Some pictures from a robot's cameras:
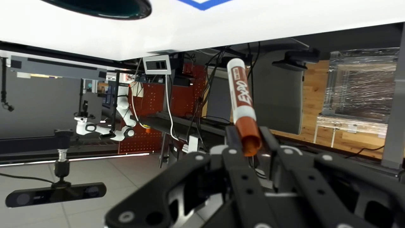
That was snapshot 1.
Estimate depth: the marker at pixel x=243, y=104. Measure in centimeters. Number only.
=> 18
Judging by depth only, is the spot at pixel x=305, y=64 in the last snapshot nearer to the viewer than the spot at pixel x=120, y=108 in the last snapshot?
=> yes
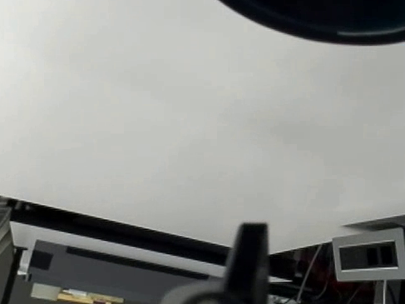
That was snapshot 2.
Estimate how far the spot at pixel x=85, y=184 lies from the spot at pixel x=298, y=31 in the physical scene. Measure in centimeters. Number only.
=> 99
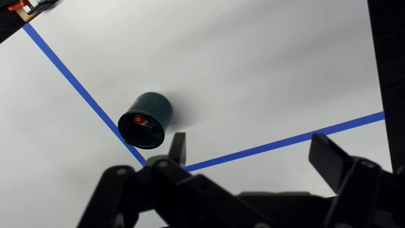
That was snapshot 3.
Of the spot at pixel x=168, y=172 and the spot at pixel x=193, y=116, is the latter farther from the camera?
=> yes
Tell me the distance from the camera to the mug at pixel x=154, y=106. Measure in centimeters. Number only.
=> 51
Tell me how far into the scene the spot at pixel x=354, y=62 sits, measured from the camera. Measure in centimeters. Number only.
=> 45
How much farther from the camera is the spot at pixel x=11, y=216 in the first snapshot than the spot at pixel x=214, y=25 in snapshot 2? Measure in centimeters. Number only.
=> 293
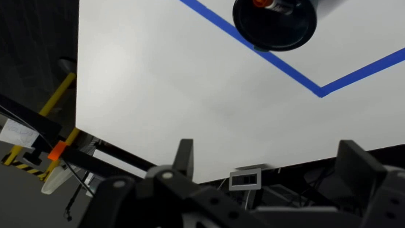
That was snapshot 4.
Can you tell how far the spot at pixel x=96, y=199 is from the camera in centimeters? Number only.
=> 10
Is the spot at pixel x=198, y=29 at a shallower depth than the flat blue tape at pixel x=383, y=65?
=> no
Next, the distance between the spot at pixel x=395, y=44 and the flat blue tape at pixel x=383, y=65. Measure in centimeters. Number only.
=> 5
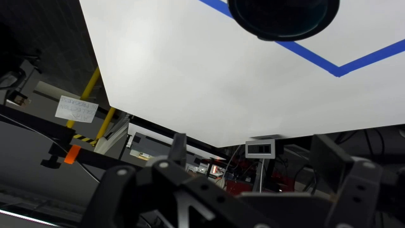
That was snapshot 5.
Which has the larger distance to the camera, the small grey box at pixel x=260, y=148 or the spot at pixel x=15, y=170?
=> spot at pixel x=15, y=170
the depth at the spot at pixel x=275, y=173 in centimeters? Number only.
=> 315
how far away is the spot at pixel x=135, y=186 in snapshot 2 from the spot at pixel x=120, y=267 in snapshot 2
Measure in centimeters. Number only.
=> 114
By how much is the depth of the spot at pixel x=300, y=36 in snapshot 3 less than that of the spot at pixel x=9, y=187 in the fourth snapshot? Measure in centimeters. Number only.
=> 410
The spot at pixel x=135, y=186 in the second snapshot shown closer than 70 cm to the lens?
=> no
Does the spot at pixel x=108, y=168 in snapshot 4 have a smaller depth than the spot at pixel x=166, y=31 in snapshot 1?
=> yes
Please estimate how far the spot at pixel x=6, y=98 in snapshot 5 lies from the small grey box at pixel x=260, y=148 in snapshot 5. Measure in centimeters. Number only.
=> 517
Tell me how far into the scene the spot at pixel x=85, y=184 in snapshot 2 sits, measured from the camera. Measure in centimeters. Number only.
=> 121
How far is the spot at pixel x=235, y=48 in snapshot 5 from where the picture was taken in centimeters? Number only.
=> 48
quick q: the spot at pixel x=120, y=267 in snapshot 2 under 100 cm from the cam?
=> no
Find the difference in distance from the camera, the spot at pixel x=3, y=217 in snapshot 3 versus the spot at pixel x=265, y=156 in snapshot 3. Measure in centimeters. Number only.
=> 42
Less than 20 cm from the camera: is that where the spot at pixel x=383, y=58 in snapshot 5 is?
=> no
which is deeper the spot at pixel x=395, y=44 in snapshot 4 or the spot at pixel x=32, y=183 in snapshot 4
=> spot at pixel x=32, y=183 in snapshot 4
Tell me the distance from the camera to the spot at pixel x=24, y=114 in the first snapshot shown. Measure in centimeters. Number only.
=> 422
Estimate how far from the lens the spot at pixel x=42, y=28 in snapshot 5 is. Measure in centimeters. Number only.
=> 312
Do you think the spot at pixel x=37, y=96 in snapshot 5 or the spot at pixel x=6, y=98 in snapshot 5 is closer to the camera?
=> spot at pixel x=6, y=98 in snapshot 5
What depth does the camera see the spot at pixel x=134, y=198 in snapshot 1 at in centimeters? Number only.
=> 9
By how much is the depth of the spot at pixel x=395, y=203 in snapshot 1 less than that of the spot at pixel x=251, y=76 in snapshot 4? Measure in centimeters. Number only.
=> 50
